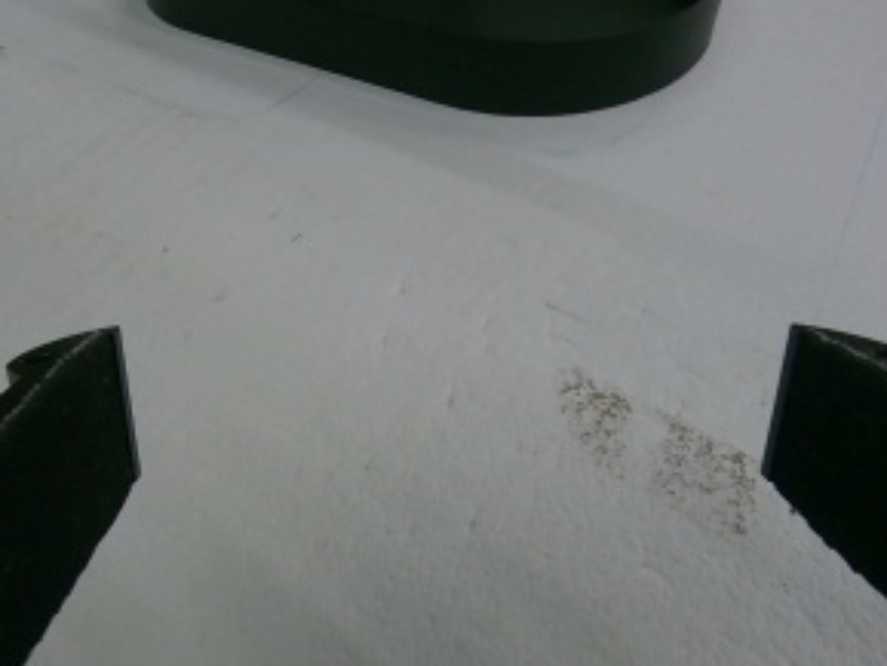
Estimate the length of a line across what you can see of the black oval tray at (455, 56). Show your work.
Actual size ≈ 21.5 cm
Opposite edges: (207, 35), (710, 35)
Apparent size = 710 - 207 = 503 px
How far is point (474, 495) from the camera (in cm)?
15.6
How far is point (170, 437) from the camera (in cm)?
17.4
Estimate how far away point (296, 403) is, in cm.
17.8
